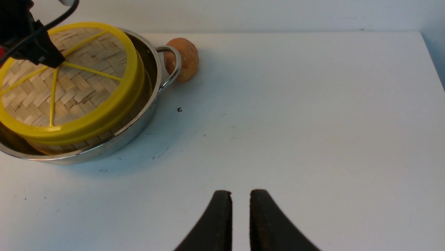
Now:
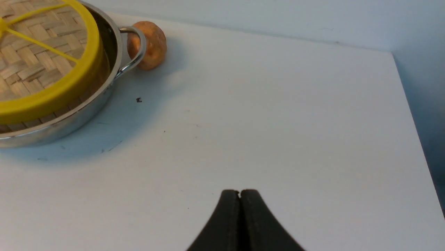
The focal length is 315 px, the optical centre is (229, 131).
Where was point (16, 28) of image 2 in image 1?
[69, 60]
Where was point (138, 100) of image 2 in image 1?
[179, 110]
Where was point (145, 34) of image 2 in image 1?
[179, 50]
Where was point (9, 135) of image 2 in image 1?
[75, 153]
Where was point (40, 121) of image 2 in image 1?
[99, 138]
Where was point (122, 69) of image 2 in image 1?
[163, 85]
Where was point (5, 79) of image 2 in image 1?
[64, 104]
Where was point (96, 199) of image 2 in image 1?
[153, 201]
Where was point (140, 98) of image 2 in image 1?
[180, 108]
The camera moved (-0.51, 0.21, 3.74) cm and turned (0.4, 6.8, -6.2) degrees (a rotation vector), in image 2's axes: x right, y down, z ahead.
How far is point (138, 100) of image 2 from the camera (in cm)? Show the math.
In image 1: (179, 110)
Lens distortion: small
With the camera's turn undone = (179, 110) rotated by (-0.4, -6.8, 6.2) degrees = (142, 104)
Parallax in x = 142 - 138 = 4 px, too small to triangulate
Estimated depth ≈ 49.5 cm
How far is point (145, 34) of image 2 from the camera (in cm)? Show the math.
In image 1: (179, 50)
Lens distortion: small
With the camera's turn undone = (179, 50) rotated by (-0.4, -6.8, 6.2) degrees = (149, 43)
Parallax in y = 43 - 34 = 9 px, too small to triangulate
Estimated depth ≈ 48.7 cm
